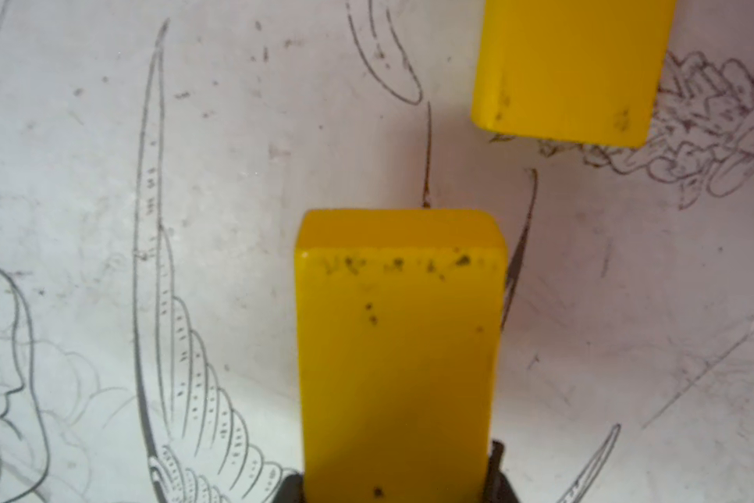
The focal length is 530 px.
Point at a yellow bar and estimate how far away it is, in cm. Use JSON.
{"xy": [397, 275], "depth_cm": 7.3}
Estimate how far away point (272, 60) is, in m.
0.104
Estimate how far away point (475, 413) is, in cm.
8.2
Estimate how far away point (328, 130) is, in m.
0.108
